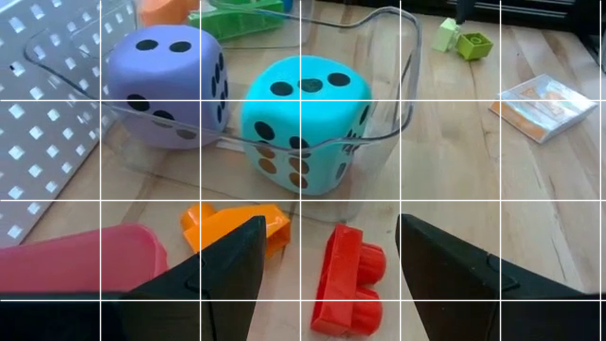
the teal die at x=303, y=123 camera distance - 20.0cm
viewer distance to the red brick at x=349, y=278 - 18.7cm
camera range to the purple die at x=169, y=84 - 22.8cm
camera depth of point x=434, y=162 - 29.2cm
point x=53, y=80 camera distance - 23.3cm
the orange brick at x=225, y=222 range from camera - 21.0cm
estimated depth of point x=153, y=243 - 16.2cm
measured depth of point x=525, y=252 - 23.7cm
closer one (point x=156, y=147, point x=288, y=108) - Point x=288, y=108
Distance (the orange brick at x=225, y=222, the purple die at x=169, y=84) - 11.2cm
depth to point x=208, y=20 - 38.6cm
